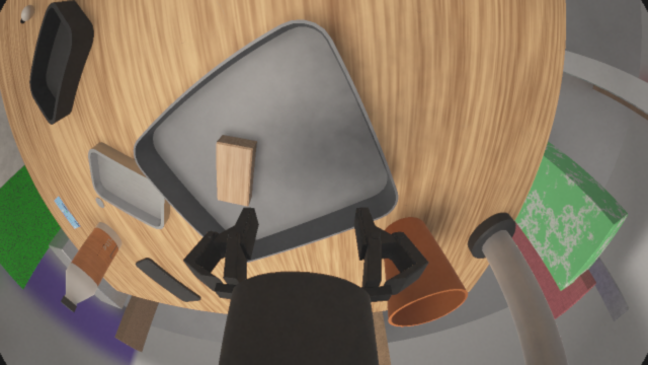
Query: Can you tell me whether the card near <70, 215> or the cup near <427, 283> is closer to the camera?
Result: cup
Query: Tell me how far into the scene pixel <113, 190> sits, measured from the camera. (in m) Just the number.
Result: 0.231
Query: What's the camera depth reading for the phone near <166, 280>, in m? Just the number.
Result: 0.352
